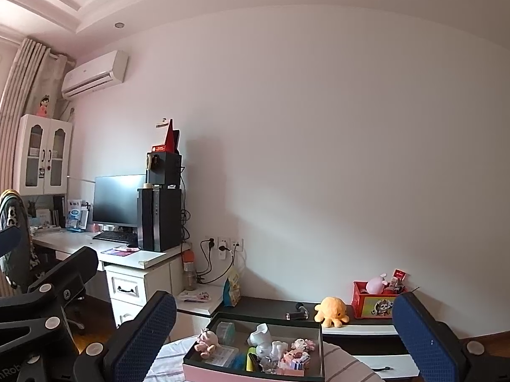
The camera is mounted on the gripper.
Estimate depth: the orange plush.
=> 128.9 cm.
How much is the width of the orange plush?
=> 15.4 cm.
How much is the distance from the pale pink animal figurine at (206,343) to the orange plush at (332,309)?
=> 93.0 cm.
